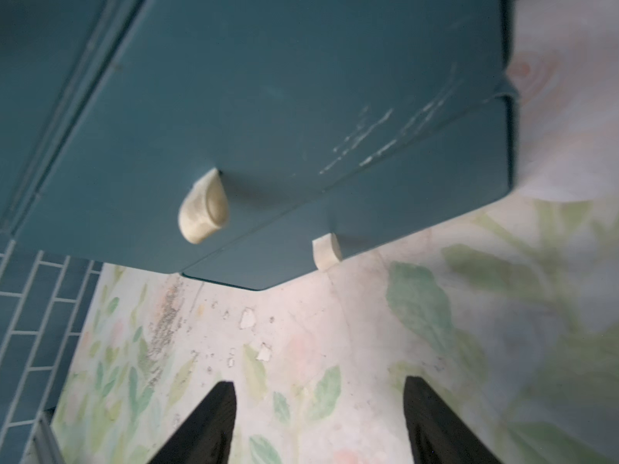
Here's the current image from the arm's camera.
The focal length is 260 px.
[request] Give me the range from the camera to the spot at (501, 446). Answer in centimetres.
[reply] 11.0 centimeters
[request] Check the photo: how much farther is the spot at (244, 350) than the spot at (406, 144)? Answer in centimetres.
[reply] 13.0 centimeters
[request] How distant is the spot at (406, 144) from the spot at (330, 313)? Answer in centimetres.
[reply] 12.2 centimeters
[request] How far into the scene is the spot at (58, 308), counting from the camera? Answer in centimetres.
[reply] 55.2 centimeters
[request] Say the depth of the spot at (551, 405). Answer in centimetres.
[reply] 10.5 centimeters
[request] depth from camera for the spot at (330, 313)
Answer in centimetres.
[reply] 18.0 centimeters
